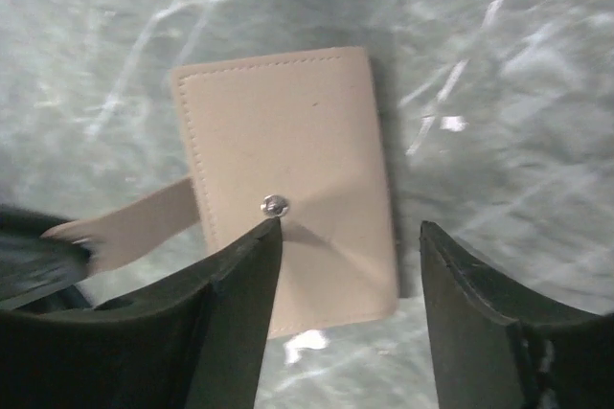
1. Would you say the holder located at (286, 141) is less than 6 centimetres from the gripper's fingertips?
Yes.
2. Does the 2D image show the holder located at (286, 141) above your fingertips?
Yes.
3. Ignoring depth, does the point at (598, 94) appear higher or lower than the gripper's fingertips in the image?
Higher.
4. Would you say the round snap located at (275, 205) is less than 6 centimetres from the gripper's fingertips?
Yes.
